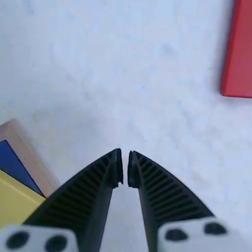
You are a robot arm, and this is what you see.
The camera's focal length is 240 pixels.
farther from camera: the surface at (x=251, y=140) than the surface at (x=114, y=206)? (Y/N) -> N.
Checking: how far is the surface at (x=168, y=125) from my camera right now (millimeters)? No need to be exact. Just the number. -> 152
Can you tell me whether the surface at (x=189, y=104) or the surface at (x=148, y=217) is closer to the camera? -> surface at (x=148, y=217)
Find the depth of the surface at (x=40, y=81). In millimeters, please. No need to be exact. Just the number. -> 156
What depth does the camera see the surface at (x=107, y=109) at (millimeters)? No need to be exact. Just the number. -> 155
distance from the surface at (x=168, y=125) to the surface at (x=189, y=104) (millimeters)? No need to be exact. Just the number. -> 18
